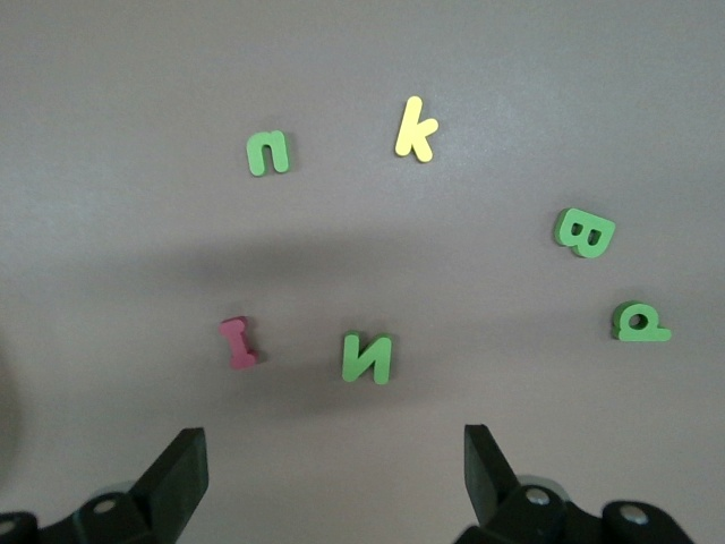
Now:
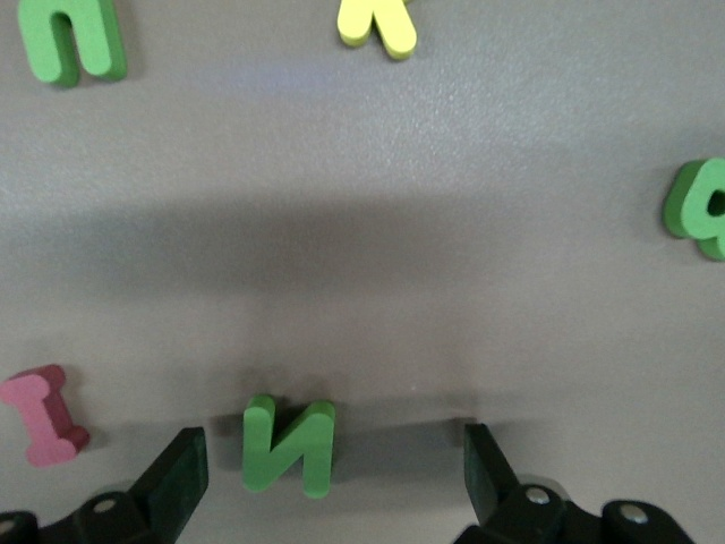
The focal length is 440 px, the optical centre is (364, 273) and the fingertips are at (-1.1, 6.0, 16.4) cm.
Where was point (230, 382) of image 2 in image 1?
[335, 324]
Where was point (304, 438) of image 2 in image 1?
[376, 351]
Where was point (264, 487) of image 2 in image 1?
[353, 379]
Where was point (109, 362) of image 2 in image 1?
[271, 314]
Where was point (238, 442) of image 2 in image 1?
[338, 356]
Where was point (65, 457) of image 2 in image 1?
[249, 364]
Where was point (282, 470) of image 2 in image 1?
[363, 369]
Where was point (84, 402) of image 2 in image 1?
[256, 336]
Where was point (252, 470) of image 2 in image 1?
[347, 369]
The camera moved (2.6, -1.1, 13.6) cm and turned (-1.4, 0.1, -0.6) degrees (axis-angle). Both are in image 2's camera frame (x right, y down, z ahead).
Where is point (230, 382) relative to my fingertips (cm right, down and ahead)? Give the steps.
In image 1: (335, 324)
Lens distortion: small
Without the rotation = (335, 324) rotated by (1.4, -0.1, 0.6) degrees = (334, 313)
Parallax in x = 334 - 230 = 104 px
Pixels from centre = 334 - 364 = -30 px
Depth = (focal length · move right - pixels from centre · move ahead) / parallax = (440 · 2.6 - (-30) · 13.6) / 104 = (1144 - (-408)) / 104 = 1552 / 104 = 14.9 cm
Right of the camera = (x - centre x) · depth / focal length = (230 - 364) · 14.9 / 440 = -4.5 cm
Down from the camera = (y - centre y) · depth / focal length = (382 - 273) · 14.9 / 440 = 3.7 cm
Offset = (right, down, depth) - fingertips = (-4.5, 3.7, 14.9) - (-1.1, 6.0, 16.4) = (-3.4, -2.3, -1.5) cm
Would the fingertips close on that exact spot? no
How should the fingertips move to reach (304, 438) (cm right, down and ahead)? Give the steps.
In image 1: (376, 351)
Lens distortion: small
Without the rotation = (376, 351) rotated by (1.4, -0.1, 0.6) degrees = (374, 340)
Parallax in y = 340 - 438 = -98 px
Pixels from centre = 340 - 273 = 67 px
Depth = (focal length · move down - pixels from centre · move ahead) / parallax = (440 · (-1.1) - 67 · 13.6) / (-98) = (-484 - 911.2) / (-98) = -1395.2 / (-98) = 14.2 cm
Right of the camera = (x - centre x) · depth / focal length = (304 - 364) · 14.2 / 440 = -1.9 cm
Down from the camera = (y - centre y) · depth / focal length = (438 - 273) · 14.2 / 440 = 5.3 cm
Offset = (right, down, depth) - fingertips = (-1.9, 5.3, 14.2) - (-1.1, 6.0, 16.4) = (-0.8, -0.7, -2.2) cm
Would the fingertips close on that exact spot? yes
